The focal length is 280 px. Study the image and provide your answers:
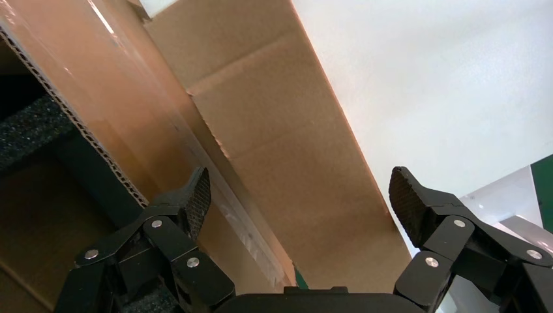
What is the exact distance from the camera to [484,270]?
3.84 inches

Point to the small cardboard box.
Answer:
(293, 150)

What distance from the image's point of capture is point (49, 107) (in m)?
0.196
